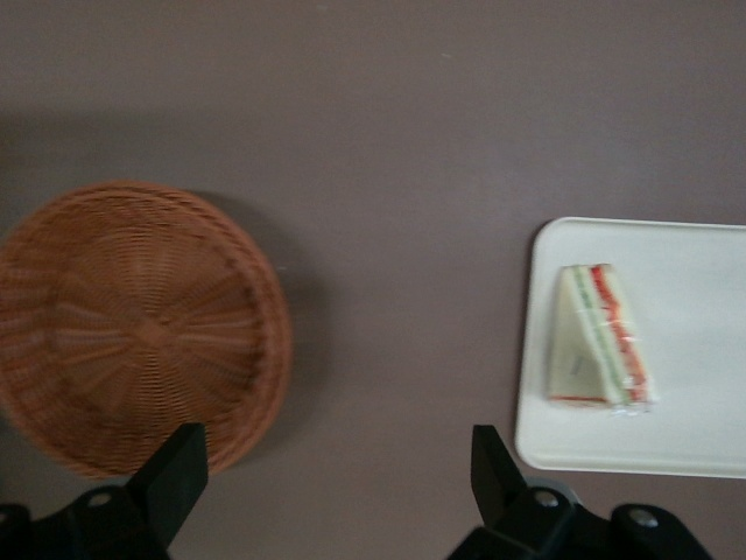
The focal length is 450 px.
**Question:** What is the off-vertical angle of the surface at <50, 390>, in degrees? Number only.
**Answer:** 37

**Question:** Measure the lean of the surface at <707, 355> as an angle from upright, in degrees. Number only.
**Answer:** 89

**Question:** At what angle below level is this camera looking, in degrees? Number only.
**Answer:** 84

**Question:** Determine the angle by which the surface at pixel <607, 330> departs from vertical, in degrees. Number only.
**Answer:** 38

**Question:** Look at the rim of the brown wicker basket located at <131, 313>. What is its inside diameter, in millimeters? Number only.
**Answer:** 266

